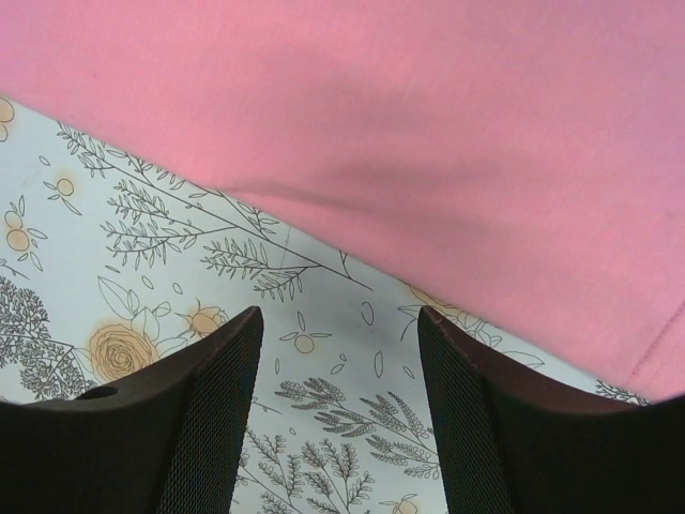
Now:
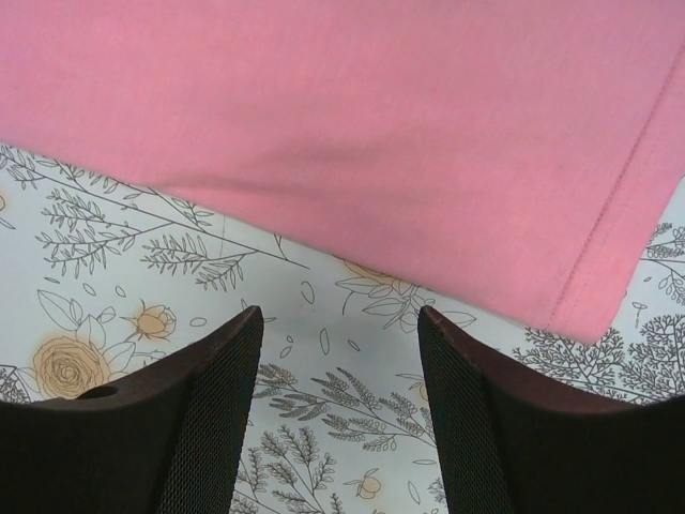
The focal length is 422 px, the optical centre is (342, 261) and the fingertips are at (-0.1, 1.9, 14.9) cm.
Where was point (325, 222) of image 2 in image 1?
[395, 245]
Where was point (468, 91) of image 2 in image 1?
[575, 121]
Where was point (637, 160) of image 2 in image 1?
out of view
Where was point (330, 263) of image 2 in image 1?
[395, 288]
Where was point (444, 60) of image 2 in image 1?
[553, 83]
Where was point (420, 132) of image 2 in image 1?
[513, 161]
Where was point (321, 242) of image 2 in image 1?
[388, 265]
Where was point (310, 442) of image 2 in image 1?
[351, 459]
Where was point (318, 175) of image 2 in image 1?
[394, 195]
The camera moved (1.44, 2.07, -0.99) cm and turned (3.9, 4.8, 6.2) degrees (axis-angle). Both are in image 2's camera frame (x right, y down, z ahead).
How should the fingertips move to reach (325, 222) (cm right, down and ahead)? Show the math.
Same point in image 1: (395, 245)
Lens distortion: small
With the camera's turn undone = (395, 245) rotated by (-3.9, -4.8, -6.2) degrees = (359, 270)
Disparity in y = 270 - 222 = 48 px
Pixels from centre = 270 - 261 = 9 px
Depth = (focal length * move down - pixels from centre * move ahead) / disparity = (422 * 2.07 - 9 * (-0.99)) / 48 = (873.54 - (-8.91)) / 48 = 882.45 / 48 = 18.4 cm
Right of the camera = (x - centre x) * depth / focal length = (325 - 342) * 18.4 / 422 = -0.7 cm
Down from the camera = (y - centre y) * depth / focal length = (222 - 261) * 18.4 / 422 = -1.7 cm
Offset = (right, down, depth) - fingertips = (-0.7, -1.7, 18.4) - (-0.1, 1.9, 14.9) = (-0.6, -3.6, 3.5) cm
Would closing now pinch that exact spot? no
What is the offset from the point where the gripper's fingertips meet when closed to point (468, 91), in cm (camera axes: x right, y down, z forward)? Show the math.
Same point in image 1: (575, 121)
Lens distortion: small
With the camera's turn undone = (575, 121) rotated by (-3.9, -4.8, -6.2) degrees = (513, 136)
Disparity in x = 513 - 468 = 45 px
Pixels from centre = 513 - 342 = 171 px
Depth = (focal length * move right - pixels from centre * move ahead) / disparity = (422 * 1.44 - 171 * (-0.99)) / 45 = (607.68 - (-169.29)) / 45 = 776.97 / 45 = 17.3 cm
Right of the camera = (x - centre x) * depth / focal length = (468 - 342) * 17.3 / 422 = 5.2 cm
Down from the camera = (y - centre y) * depth / focal length = (91 - 261) * 17.3 / 422 = -7.0 cm
Offset = (right, down, depth) - fingertips = (5.2, -7.0, 17.3) - (-0.1, 1.9, 14.9) = (5.3, -8.9, 2.4) cm
Would closing now pinch that exact spot? no
